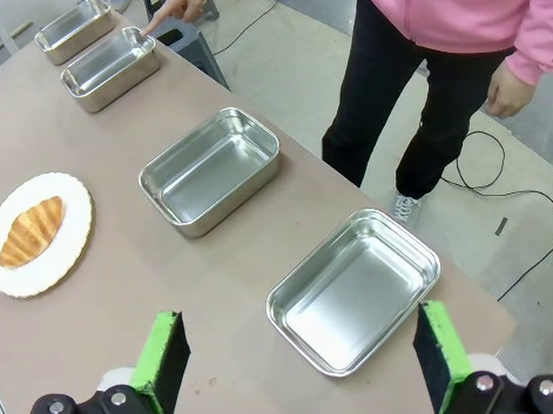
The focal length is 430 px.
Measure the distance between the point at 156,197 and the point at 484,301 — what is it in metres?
0.468

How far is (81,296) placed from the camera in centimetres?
55.2

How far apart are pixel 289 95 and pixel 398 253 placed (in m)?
1.563

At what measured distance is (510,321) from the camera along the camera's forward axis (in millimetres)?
456

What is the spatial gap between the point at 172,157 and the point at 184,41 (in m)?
1.114

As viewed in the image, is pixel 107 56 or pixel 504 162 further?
pixel 504 162

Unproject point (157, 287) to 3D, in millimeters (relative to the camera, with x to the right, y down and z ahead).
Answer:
(-158, 108, 545)

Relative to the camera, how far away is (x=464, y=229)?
1.464 metres

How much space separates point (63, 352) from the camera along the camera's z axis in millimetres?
513

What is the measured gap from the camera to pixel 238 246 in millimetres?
561

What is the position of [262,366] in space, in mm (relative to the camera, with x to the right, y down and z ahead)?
(-17, 188, 476)

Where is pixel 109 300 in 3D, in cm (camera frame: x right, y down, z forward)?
(-22.9, 12.9, 54.4)

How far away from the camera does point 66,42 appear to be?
2.675ft

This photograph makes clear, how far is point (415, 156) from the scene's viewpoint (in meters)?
1.236

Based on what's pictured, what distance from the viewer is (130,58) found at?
31.79 inches

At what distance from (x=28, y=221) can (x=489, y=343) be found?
0.665 m

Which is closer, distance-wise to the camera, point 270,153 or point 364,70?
point 270,153

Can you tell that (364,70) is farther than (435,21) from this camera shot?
Yes

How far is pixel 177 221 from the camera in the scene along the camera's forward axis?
570 mm

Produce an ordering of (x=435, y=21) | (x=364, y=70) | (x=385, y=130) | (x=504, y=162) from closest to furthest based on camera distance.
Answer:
(x=435, y=21)
(x=364, y=70)
(x=504, y=162)
(x=385, y=130)

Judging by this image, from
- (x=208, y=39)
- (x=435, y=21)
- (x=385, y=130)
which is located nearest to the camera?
(x=435, y=21)

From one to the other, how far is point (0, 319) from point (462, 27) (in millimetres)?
897

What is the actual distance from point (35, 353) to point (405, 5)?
31.97 inches
